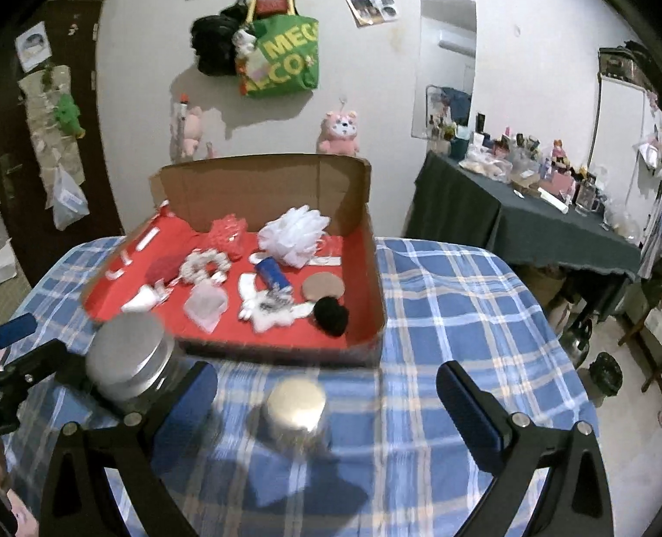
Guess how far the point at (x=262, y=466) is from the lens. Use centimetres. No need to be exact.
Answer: ~17 cm
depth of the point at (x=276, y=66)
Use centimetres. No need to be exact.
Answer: ~81 cm
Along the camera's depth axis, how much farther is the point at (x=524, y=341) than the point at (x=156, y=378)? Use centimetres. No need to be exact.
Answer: ~16 cm
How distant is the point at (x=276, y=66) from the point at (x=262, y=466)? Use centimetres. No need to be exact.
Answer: ~117 cm
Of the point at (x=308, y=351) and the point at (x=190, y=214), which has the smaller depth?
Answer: The point at (x=308, y=351)
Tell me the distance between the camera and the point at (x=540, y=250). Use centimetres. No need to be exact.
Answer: ~69 cm
